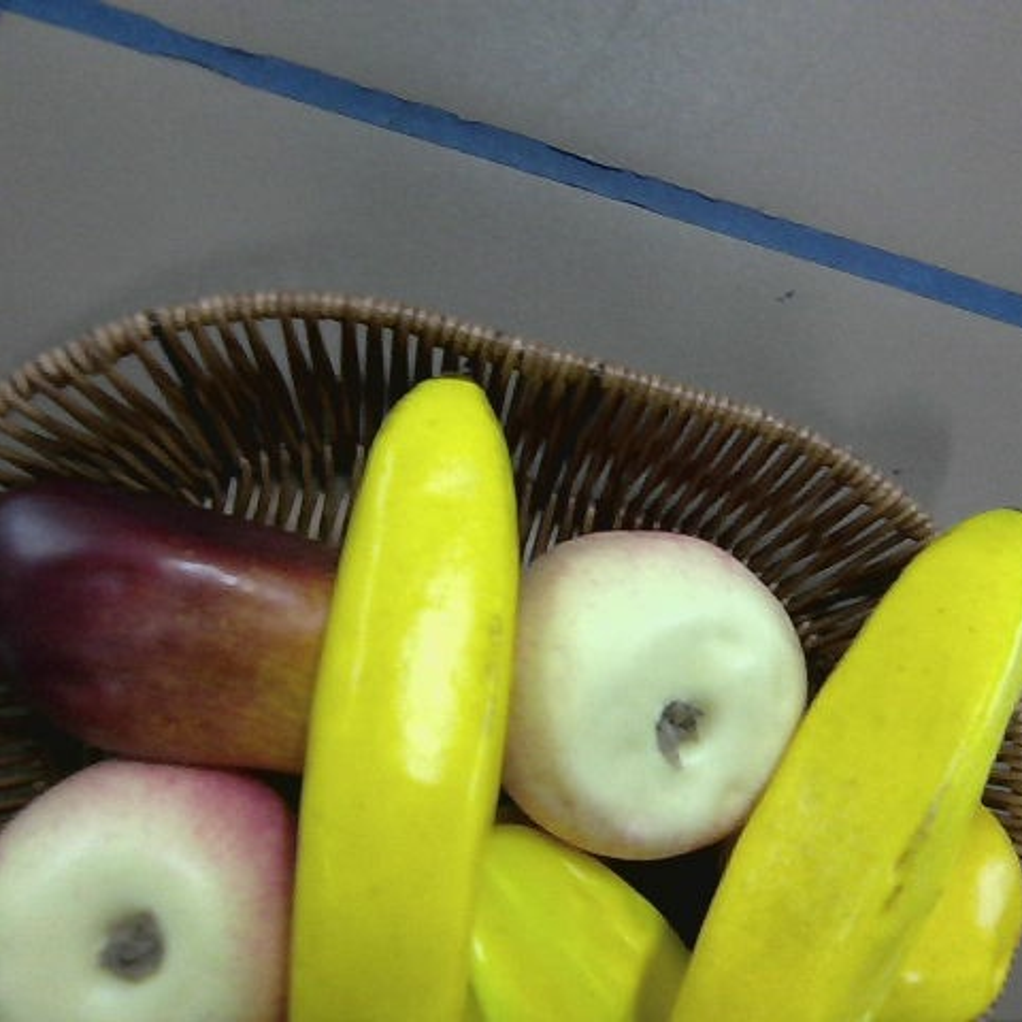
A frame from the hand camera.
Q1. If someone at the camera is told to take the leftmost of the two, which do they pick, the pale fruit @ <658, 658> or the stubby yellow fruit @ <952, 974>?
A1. the pale fruit

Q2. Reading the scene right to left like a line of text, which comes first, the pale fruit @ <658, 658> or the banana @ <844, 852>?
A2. the banana

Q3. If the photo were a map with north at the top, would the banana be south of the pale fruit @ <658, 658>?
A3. yes

